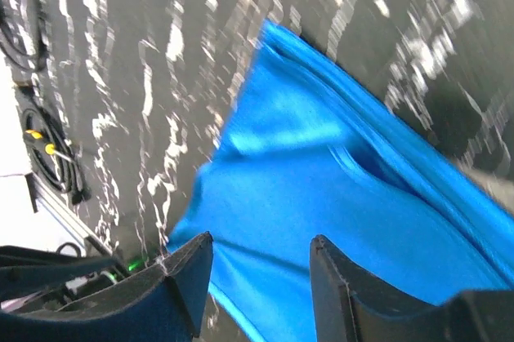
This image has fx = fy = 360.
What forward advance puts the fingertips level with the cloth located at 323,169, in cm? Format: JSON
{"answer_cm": 8.1}
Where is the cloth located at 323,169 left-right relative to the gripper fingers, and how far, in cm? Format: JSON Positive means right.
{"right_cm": 3.9}
